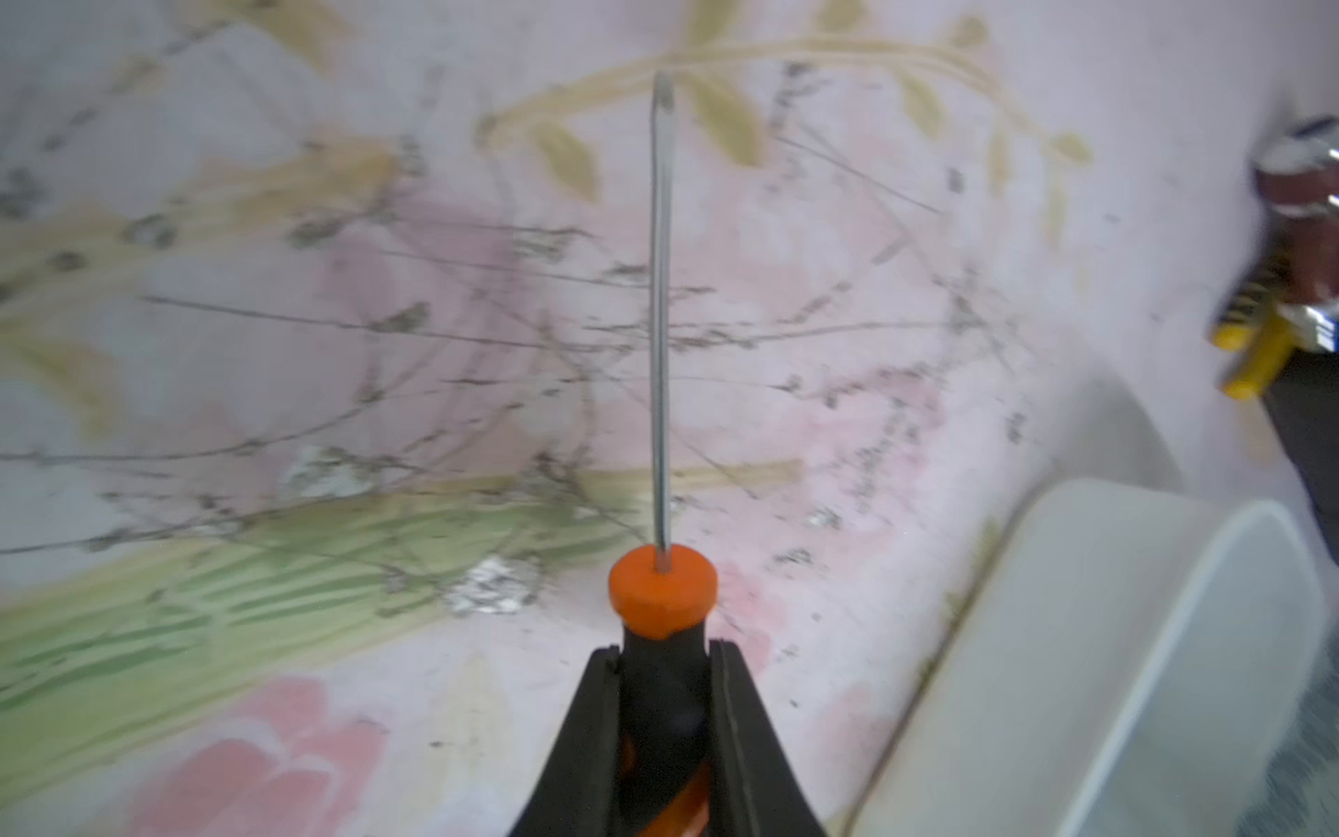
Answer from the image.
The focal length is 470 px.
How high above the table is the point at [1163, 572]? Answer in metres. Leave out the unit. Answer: 0.063
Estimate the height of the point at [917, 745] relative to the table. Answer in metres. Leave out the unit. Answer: 0.016
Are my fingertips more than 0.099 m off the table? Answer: no
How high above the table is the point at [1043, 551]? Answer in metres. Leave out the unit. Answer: 0.023
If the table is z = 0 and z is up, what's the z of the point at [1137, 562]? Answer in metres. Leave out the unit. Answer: 0.055
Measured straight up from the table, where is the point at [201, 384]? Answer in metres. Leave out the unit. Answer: 0.000
